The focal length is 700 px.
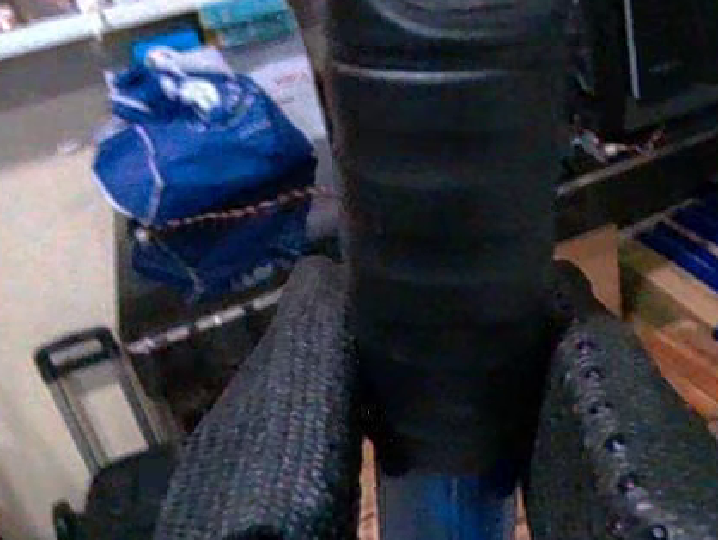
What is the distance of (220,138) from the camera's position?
1.03m

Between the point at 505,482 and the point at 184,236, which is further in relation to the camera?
the point at 184,236

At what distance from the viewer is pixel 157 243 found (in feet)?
3.08

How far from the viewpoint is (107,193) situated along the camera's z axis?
1.05 m

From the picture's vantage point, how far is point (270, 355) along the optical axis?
77mm

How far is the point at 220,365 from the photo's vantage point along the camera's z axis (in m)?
0.70

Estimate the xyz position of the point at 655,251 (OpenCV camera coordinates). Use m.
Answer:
(0.421, -0.026, 0.968)

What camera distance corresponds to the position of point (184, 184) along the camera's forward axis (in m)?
0.99

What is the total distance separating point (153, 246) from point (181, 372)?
0.29m

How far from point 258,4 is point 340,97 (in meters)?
1.19

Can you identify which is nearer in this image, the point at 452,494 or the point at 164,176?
the point at 452,494

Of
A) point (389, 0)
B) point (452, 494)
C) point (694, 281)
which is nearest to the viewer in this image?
point (389, 0)

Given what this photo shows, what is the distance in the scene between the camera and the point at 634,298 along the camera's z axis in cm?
97.4

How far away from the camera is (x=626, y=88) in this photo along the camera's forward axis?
30.58 inches

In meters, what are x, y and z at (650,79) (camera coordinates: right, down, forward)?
(0.337, -0.220, 0.777)

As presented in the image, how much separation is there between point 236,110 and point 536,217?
1040 millimetres

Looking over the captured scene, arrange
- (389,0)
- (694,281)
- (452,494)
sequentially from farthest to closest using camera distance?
(694,281), (452,494), (389,0)

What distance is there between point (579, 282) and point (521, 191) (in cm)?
2.7

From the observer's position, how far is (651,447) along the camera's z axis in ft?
0.20

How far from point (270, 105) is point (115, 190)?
10.49 inches

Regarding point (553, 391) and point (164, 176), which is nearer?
point (553, 391)

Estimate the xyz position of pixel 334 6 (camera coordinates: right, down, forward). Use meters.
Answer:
(-0.002, -0.025, 0.064)
